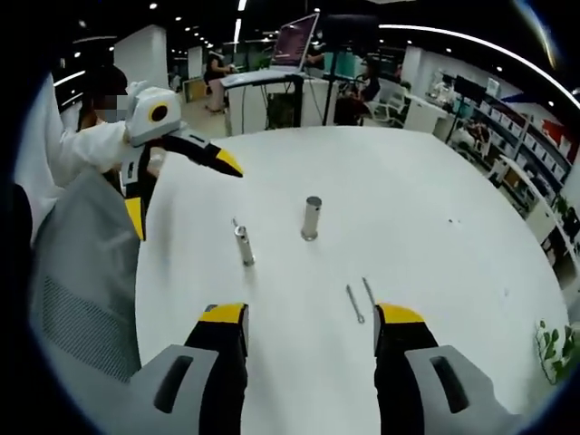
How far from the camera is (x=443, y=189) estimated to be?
16.24 inches

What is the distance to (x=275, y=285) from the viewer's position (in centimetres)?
22.3

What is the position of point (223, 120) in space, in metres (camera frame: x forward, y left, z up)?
(2.805, 1.366, 1.748)

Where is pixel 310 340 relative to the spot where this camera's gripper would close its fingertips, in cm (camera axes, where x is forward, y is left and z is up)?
(5.5, -0.5, -6.7)

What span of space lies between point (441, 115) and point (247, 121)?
10.788 ft

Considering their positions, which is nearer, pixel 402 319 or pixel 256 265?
pixel 402 319

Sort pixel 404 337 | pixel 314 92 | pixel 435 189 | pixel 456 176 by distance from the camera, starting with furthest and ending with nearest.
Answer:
pixel 314 92, pixel 456 176, pixel 435 189, pixel 404 337

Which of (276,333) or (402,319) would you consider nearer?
(402,319)

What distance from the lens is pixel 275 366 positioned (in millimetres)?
157

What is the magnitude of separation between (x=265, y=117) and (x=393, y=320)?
215.5 centimetres

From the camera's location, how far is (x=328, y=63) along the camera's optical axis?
1389 millimetres

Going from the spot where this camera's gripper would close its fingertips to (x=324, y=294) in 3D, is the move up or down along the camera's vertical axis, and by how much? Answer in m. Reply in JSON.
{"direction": "down", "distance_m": 0.027}

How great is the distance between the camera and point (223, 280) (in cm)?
22.0

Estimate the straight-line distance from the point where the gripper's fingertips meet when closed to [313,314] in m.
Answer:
0.088

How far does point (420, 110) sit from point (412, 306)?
11.777ft

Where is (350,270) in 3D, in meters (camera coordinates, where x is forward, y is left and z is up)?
(0.244, -0.064, -0.065)

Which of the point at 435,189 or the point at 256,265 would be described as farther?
the point at 435,189

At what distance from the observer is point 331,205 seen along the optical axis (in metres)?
0.328

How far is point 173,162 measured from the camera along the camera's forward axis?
40.4 cm

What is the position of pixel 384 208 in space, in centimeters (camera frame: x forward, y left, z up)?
(33.3, -15.3, 2.4)

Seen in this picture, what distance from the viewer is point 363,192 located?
0.361m

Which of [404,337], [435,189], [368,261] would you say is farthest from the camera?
[435,189]

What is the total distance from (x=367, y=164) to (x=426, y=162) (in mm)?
257

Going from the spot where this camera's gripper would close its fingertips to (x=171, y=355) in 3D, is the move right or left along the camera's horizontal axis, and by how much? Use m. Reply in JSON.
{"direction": "left", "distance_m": 0.054}

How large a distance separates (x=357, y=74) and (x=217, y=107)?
9.516 ft

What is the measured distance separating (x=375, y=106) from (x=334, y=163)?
219.3cm

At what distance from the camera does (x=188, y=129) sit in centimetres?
22.3
